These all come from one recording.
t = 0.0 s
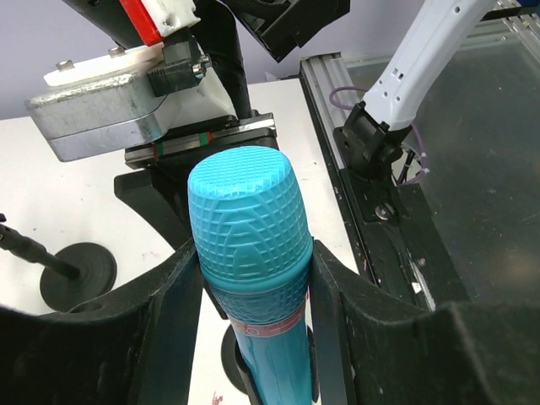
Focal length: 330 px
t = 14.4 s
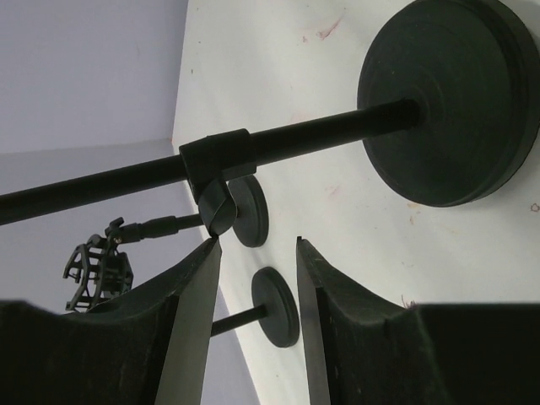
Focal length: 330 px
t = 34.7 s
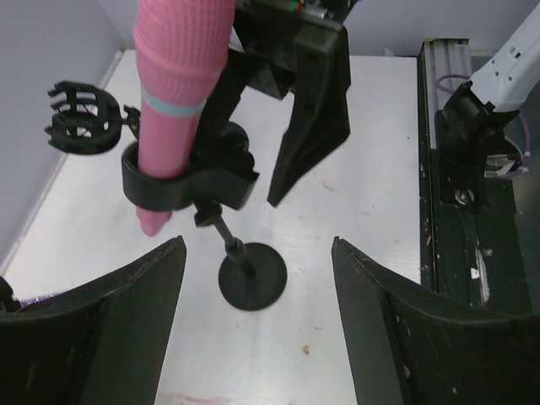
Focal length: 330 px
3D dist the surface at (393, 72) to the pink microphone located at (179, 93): 64.2 cm.
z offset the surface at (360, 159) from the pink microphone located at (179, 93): 42.7 cm.
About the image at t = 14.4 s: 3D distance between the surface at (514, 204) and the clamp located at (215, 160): 15.7 cm.
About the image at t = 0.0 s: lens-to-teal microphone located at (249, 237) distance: 10.6 cm.
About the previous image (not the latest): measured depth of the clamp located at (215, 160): 14.4 cm.
